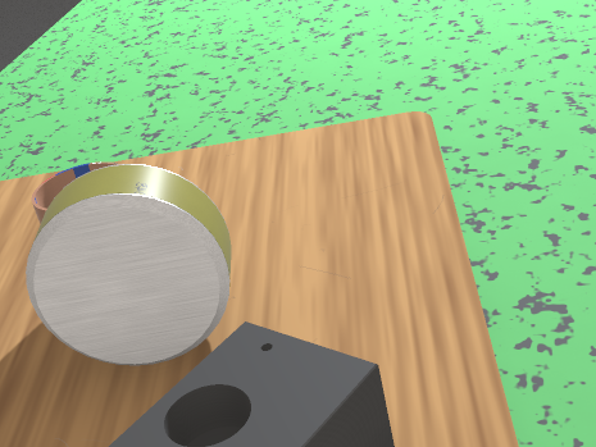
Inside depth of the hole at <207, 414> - 1.8 centimetres
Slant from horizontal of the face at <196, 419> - 90°
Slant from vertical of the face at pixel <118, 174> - 84°
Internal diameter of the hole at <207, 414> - 2.9 centimetres
